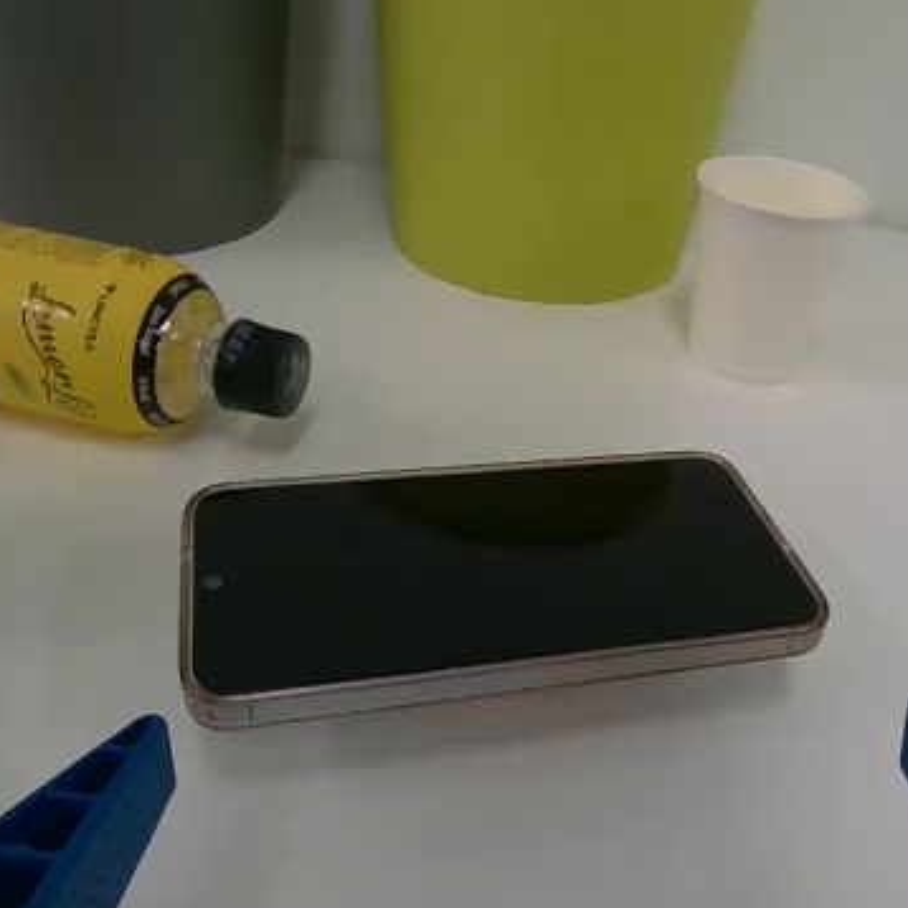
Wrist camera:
**Question:** Please tell me how long the phone is.
**Answer:** 0.161 m

**Question:** Let me know the depth of the yellow-labelled bottle.
**Answer:** 0.321 m

